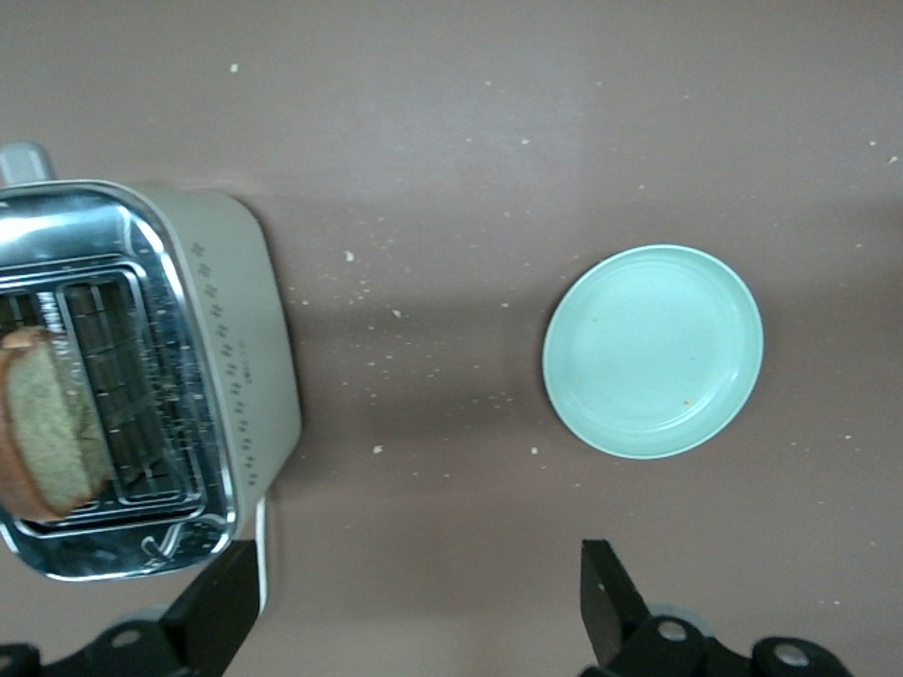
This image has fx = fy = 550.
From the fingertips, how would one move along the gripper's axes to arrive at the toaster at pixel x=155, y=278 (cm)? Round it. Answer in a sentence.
The move is 16 cm to the left, 9 cm up and 15 cm forward.

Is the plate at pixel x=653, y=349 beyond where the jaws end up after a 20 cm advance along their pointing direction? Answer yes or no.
Yes

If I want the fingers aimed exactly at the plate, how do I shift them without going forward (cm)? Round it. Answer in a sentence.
The offset is 19 cm to the right and 3 cm up.

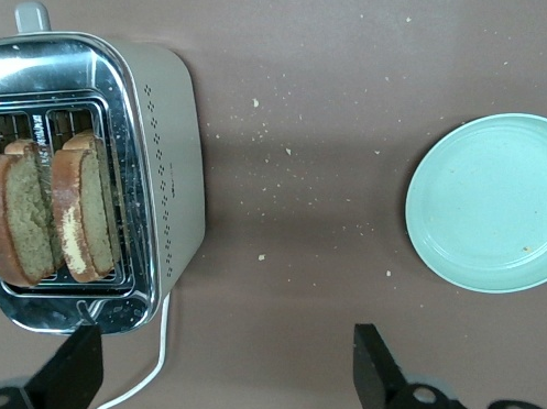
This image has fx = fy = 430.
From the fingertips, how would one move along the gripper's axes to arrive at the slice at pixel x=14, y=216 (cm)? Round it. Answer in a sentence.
The move is 16 cm to the left, 2 cm up and 13 cm forward.

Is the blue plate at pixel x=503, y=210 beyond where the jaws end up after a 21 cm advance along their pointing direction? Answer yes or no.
Yes

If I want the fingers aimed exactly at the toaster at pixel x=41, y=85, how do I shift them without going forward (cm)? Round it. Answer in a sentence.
The offset is 15 cm to the left and 11 cm up.

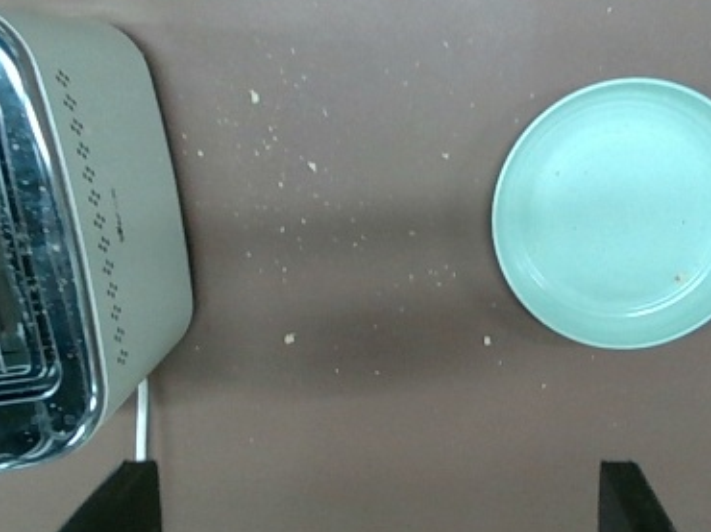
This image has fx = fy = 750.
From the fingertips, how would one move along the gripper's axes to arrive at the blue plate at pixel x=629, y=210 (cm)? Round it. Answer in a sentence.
The move is 16 cm to the right, 2 cm up and 39 cm forward.

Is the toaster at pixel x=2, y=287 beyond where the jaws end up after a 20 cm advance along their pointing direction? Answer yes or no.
Yes

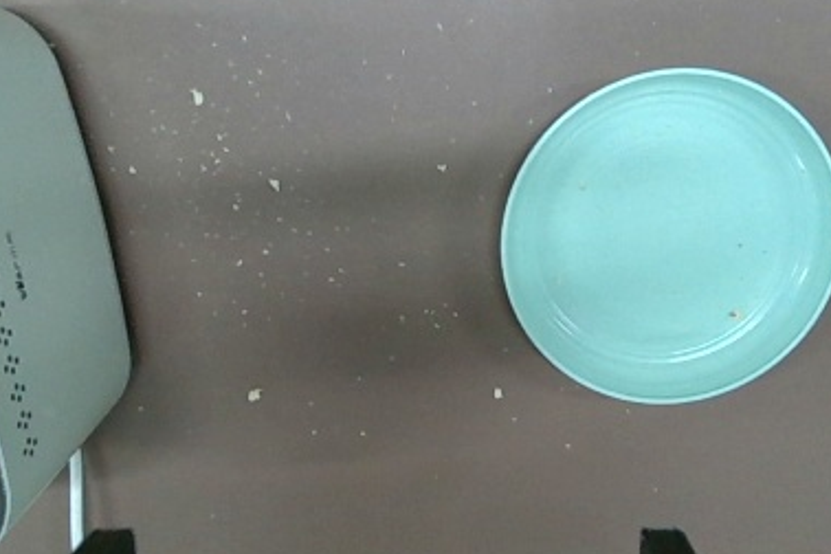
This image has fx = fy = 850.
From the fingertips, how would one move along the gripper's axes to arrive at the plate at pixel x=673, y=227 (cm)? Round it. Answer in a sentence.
The move is 14 cm to the right, 3 cm up and 34 cm forward.

